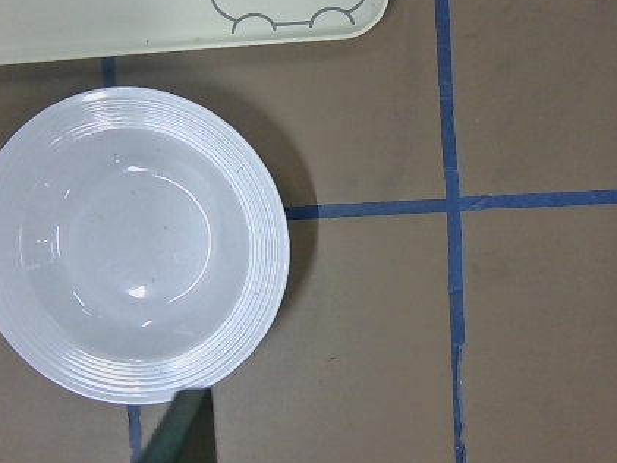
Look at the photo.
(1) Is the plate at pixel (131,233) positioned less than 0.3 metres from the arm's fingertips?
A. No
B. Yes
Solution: A. No
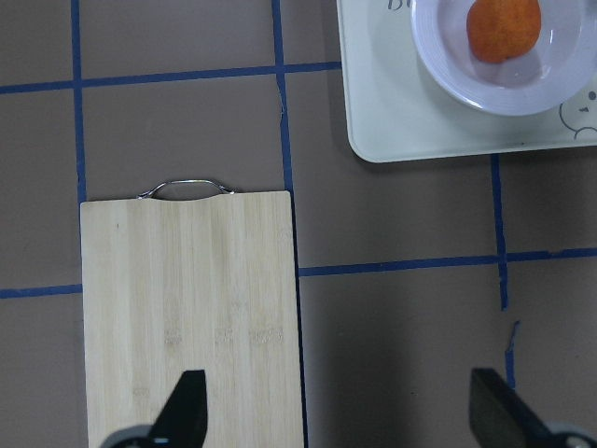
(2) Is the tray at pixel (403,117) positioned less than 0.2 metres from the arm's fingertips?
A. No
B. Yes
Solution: A. No
